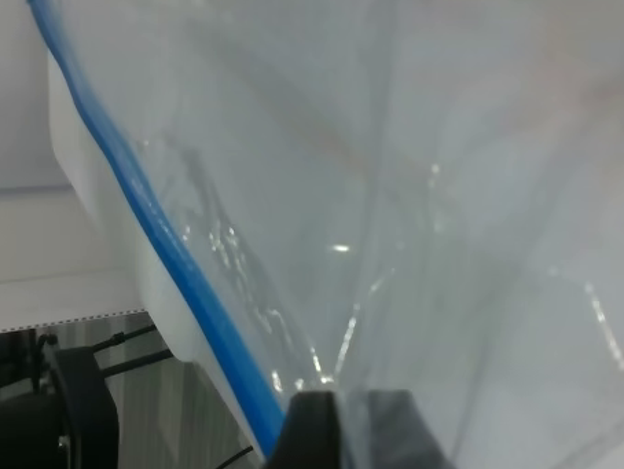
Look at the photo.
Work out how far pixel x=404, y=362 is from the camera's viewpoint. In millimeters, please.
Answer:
about 302 mm
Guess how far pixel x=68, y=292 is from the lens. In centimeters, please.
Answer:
about 165 cm
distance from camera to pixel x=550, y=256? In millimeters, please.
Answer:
about 245 mm
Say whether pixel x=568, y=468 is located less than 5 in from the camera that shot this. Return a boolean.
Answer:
false
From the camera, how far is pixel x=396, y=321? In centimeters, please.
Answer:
about 31 cm
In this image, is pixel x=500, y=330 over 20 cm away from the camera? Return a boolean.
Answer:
true
